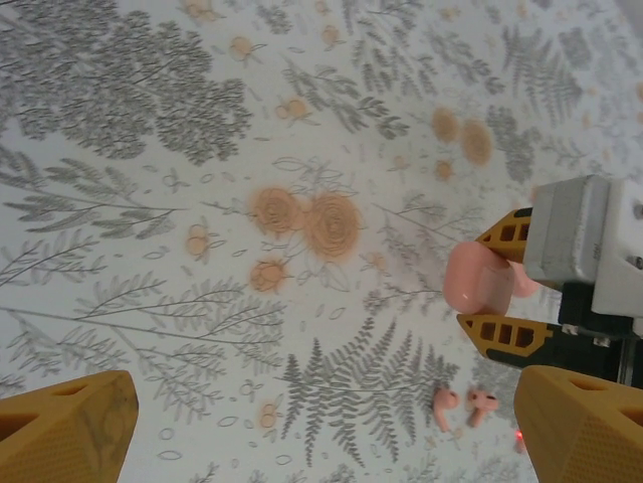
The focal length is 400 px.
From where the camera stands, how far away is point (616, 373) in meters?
0.176

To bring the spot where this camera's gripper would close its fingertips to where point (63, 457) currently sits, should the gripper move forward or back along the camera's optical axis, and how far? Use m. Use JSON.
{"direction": "back", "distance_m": 0.023}

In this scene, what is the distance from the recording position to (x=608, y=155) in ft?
1.597

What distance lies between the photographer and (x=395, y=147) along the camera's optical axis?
0.966 feet

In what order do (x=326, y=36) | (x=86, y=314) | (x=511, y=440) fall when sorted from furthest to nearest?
(x=511, y=440), (x=326, y=36), (x=86, y=314)

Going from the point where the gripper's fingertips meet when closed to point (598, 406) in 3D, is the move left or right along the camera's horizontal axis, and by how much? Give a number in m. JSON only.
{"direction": "right", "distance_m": 0.050}

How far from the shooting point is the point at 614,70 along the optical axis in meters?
0.508

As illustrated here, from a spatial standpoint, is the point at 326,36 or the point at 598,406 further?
the point at 326,36

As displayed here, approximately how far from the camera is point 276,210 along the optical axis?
240mm

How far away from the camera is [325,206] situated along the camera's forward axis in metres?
0.259

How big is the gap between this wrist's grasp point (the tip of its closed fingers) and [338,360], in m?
0.170

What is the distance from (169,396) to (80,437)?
0.138m

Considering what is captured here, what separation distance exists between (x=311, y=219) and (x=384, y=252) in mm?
63

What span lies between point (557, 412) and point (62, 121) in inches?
8.56

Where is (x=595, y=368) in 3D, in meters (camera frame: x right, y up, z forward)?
(0.126, -0.058, 0.178)

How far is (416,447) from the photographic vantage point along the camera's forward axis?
291mm

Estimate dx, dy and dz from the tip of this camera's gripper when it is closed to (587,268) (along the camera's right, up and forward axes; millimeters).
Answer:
(96, 25, 48)

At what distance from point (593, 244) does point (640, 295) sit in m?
0.022

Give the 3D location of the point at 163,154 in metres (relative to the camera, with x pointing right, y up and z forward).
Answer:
(-0.081, 0.046, 0.207)

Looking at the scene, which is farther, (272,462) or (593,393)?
(272,462)

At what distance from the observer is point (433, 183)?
0.315m

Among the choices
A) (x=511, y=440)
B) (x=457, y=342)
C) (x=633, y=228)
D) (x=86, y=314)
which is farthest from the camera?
(x=511, y=440)

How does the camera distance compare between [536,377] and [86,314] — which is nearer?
[536,377]

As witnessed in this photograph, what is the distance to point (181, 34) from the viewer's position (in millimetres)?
215

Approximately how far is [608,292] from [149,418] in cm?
20.8

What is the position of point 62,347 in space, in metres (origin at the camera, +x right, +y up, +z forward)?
(-0.116, -0.048, 0.179)

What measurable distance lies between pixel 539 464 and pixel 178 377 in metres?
0.171
